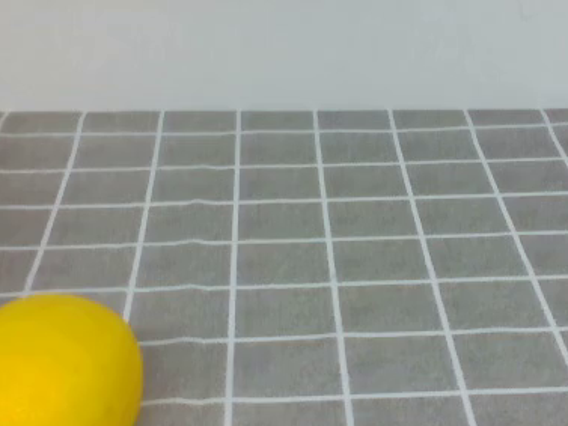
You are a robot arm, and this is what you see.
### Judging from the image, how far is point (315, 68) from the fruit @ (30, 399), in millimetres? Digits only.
353

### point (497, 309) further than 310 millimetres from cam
yes

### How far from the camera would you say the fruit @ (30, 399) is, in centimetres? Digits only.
31.0

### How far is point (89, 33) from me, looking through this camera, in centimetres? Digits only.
58.7

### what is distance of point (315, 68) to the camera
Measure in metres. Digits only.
0.608

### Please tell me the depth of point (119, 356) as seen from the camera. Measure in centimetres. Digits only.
34.1

